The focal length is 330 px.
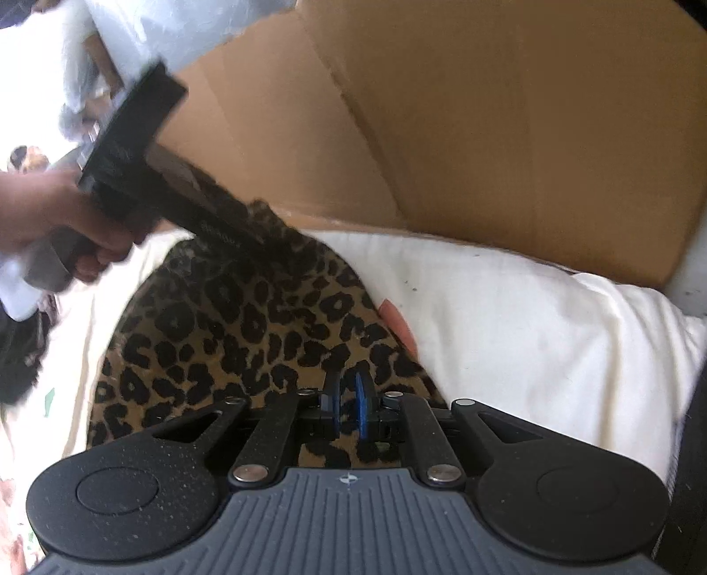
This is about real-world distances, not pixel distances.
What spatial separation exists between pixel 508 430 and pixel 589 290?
5.97 inches

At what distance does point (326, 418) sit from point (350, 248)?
20.7 centimetres

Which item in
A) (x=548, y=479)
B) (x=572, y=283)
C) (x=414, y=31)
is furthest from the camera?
(x=572, y=283)

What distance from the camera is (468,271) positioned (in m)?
0.22

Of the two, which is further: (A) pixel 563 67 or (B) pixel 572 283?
(B) pixel 572 283

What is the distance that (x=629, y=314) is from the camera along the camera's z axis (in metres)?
0.14

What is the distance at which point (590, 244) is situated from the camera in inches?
7.72

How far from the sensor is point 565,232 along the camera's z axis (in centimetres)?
20.6

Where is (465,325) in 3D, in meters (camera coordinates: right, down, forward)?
(0.071, 0.015, 0.198)

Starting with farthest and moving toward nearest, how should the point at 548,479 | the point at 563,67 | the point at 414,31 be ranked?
the point at 414,31
the point at 563,67
the point at 548,479

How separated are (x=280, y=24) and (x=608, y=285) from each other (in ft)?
1.03

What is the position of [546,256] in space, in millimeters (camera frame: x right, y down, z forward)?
(156, -37, 230)

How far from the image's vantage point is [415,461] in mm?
62

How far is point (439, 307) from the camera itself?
0.689 ft

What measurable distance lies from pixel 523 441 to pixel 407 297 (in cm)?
15.9

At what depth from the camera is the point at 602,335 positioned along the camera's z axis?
14.9 cm

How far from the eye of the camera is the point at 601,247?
0.625 ft

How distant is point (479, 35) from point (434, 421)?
194mm

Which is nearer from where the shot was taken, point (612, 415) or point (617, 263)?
point (612, 415)

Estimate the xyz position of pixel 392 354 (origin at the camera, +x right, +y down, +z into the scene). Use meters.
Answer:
(0.022, 0.030, 0.181)

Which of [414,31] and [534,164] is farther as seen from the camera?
[534,164]

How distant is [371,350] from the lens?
0.613 ft

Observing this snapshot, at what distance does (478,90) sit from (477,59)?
2.3 centimetres
